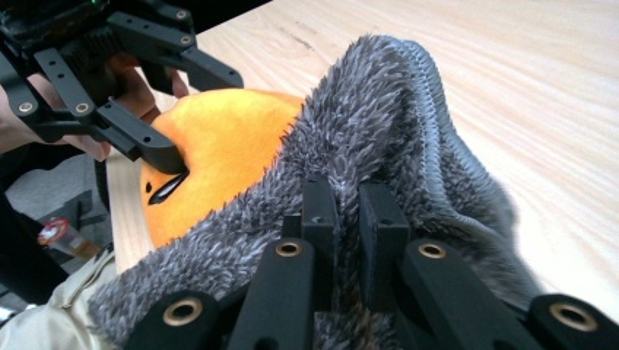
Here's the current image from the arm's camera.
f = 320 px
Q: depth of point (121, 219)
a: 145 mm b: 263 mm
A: b
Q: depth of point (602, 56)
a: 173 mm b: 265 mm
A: b
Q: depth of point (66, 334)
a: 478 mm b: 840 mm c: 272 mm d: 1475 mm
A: c
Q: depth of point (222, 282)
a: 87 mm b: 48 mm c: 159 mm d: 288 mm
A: a
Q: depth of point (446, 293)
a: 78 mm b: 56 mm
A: b
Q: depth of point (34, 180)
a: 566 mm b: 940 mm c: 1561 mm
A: c
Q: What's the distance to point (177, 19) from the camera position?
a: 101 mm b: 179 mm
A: b
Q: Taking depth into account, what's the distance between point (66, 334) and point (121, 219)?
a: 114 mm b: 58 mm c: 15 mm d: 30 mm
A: a
